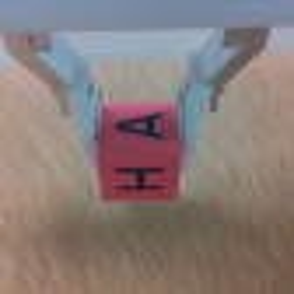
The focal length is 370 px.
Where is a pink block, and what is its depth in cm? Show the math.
Location: (141, 145)
Edges: (99, 150), (180, 150)
Span in the image = 180 − 99 = 81 px
Physical span ≈ 3.5 cm
Depth = focal length × physical span ÷ span in the image = 370 × 3.5 ÷ 81 = 16.0 cm
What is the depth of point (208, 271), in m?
0.175
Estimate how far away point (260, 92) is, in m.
0.284
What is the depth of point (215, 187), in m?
0.214
